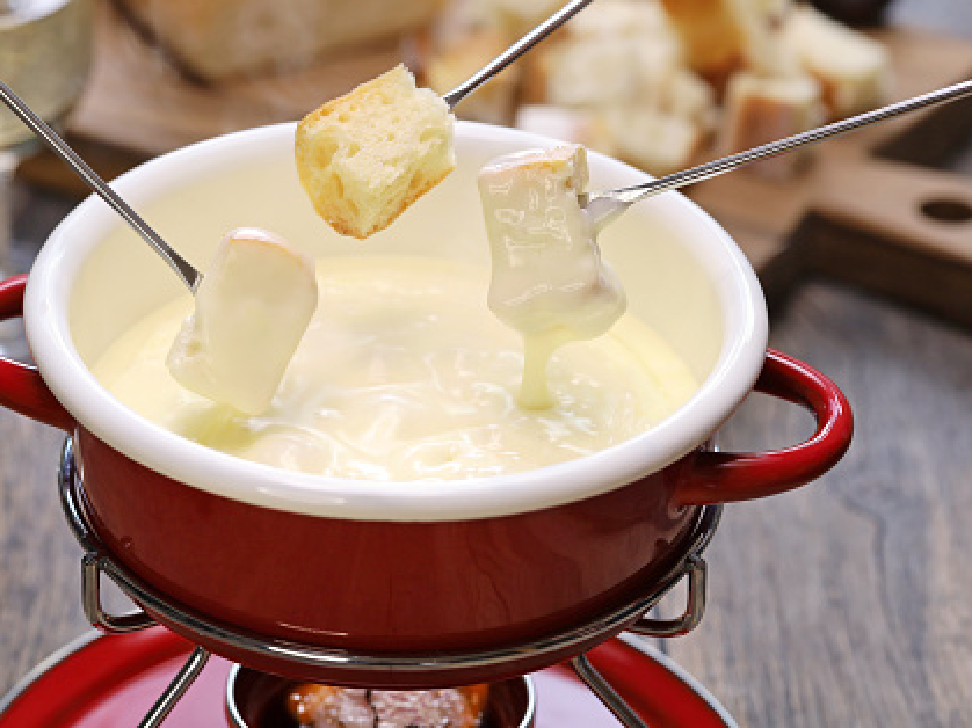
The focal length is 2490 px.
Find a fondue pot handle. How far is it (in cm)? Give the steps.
Location: (775, 462)
Endpoints: (680, 504), (838, 390)
Apparent size = √((838 − 680)² + (504 − 390)²) = 195 px
Actual size ≈ 4.8 cm
Depth = focal length × actual size ÷ apparent size = 2490 × 4.8 ÷ 195 = 61.3 cm
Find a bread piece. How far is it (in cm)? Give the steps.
Location: (244, 321)
Endpoints: (214, 399), (277, 237)
Apparent size = √((277 − 214)² + (399 − 237)²) = 174 px
Actual size ≈ 4.3 cm
Depth = focal length × actual size ÷ apparent size = 2490 × 4.3 ÷ 174 = 61.5 cm
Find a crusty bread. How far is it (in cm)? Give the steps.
Location: (374, 151)
Endpoints: (314, 205), (437, 96)
Apparent size = √((437 − 314)² + (205 − 96)²) = 164 px
Actual size ≈ 4.1 cm
Depth = focal length × actual size ÷ apparent size = 2490 × 4.1 ÷ 164 = 62.2 cm
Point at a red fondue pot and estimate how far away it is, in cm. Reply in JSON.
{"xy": [393, 527], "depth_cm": 57.0}
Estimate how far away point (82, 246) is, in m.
0.65
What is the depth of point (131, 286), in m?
0.69
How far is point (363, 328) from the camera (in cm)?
68.4
